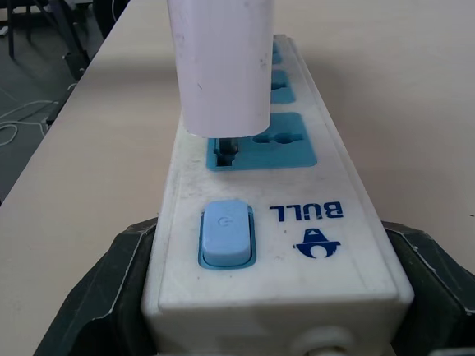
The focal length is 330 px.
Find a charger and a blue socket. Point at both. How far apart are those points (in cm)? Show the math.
Charger: pixel (221, 66), depth ≈ 6.7 cm
Blue socket: pixel (261, 143), depth ≈ 9.9 cm
Gap in the image plane ≈ 1.5 cm
Depth gap = 9.9 - 6.7 = 3.2 cm
Straight-line distance = √(gap in the image plane² + depth gap²) = √(1.5² + 3.2²) = 3.5 cm
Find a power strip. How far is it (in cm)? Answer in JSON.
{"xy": [274, 247], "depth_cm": 7.0}
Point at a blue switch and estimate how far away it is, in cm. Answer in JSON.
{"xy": [224, 233], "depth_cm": 7.0}
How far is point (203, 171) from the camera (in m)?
0.091
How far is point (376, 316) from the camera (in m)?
0.064
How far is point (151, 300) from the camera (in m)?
0.063
